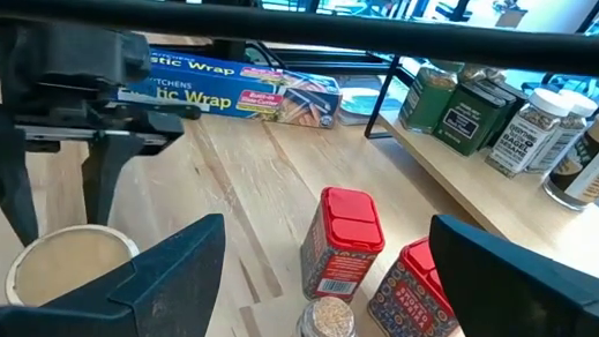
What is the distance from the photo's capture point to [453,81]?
478mm

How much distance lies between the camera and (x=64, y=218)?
0.332 metres

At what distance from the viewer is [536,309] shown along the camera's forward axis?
2.62 inches

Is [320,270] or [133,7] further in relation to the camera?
[320,270]

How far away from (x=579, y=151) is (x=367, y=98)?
31.9cm

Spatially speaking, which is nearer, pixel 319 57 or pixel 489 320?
pixel 489 320

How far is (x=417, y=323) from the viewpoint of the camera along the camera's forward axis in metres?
0.292

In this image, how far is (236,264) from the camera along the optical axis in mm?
339

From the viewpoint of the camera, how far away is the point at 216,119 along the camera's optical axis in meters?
0.509

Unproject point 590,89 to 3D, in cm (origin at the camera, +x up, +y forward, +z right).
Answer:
(73.3, 346.6, 269.3)

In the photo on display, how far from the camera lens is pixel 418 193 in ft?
1.610

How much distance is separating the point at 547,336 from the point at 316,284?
0.860 ft

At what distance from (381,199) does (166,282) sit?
0.415 metres

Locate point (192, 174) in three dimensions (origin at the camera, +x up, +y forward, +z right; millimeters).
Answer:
(-7, 416, -120)

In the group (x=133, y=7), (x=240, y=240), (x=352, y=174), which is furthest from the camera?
(x=352, y=174)

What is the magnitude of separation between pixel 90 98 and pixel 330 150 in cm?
32.7

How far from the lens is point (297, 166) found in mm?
473

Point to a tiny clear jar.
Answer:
(324, 326)
